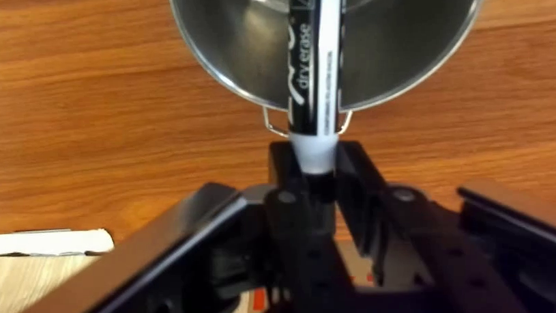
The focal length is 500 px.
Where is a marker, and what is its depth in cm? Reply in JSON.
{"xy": [309, 36], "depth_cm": 14.3}
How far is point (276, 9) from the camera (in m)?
0.214
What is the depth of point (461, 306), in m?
0.080
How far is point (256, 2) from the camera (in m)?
0.211
